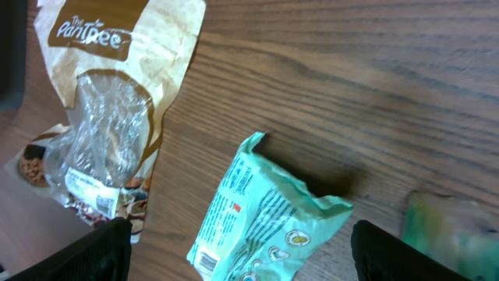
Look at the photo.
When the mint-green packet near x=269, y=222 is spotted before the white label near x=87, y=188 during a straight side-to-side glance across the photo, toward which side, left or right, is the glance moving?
left
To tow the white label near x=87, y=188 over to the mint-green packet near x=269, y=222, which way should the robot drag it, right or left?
right
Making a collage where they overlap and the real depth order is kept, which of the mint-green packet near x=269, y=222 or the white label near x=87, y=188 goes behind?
the white label
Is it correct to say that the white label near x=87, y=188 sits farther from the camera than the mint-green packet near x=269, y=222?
yes
